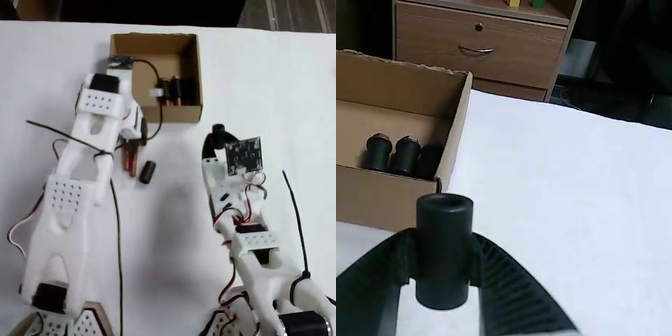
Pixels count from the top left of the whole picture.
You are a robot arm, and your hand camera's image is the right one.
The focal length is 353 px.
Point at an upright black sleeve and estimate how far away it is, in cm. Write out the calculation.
Location: (443, 228)
Endpoints: (440, 309), (446, 194)
Size in the image = √((446 - 440)² + (309 - 194)²) = 115 px
Actual size ≈ 4.2 cm
Depth = focal length · actual size / size in the image = 353 · 4.2 / 115 = 12.9 cm
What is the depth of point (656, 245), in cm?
26.9
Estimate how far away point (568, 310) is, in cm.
21.9
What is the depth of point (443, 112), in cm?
35.3
